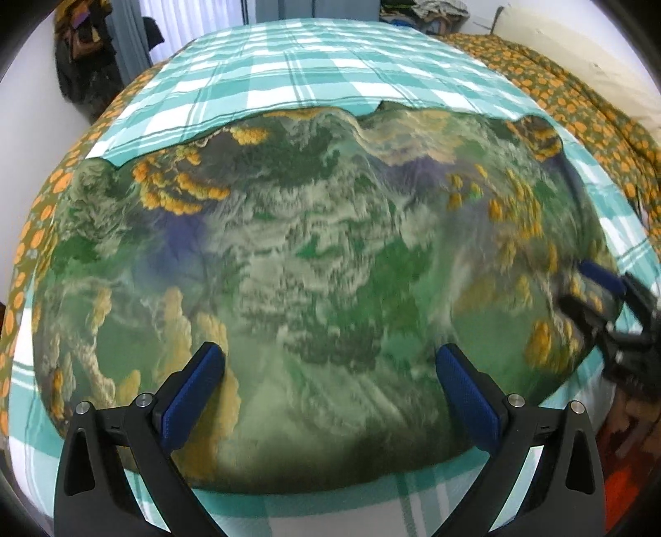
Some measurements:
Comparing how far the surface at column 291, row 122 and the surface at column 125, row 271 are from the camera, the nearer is the surface at column 125, row 271.
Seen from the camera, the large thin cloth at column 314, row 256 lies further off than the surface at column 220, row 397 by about 35 millimetres.
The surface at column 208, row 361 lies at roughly 90 millimetres from the camera.
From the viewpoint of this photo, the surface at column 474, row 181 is 155 millimetres away.
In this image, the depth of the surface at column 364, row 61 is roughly 444 millimetres.
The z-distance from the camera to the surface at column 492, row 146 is 180 millimetres.
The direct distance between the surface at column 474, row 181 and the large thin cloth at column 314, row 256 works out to 130 millimetres.
